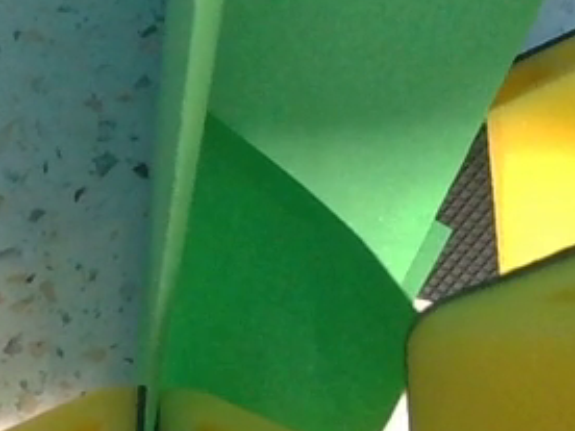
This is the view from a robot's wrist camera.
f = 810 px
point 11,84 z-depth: 9.7 cm
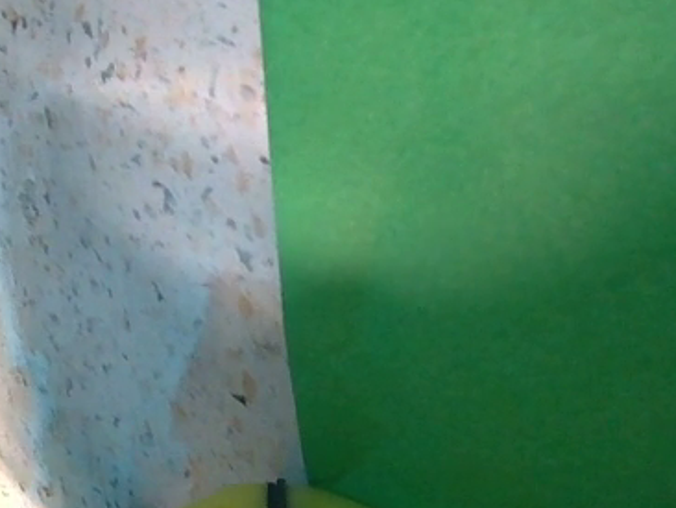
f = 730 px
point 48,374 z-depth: 14.3 cm
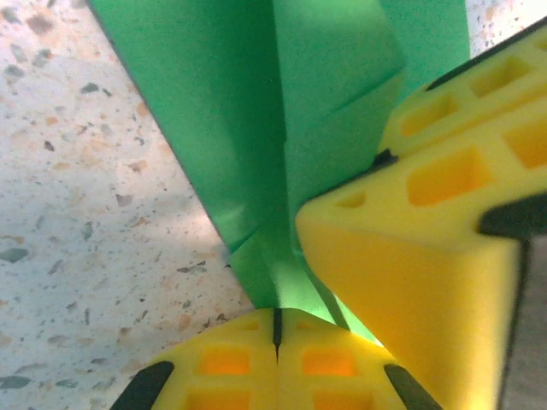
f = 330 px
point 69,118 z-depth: 6.0 cm
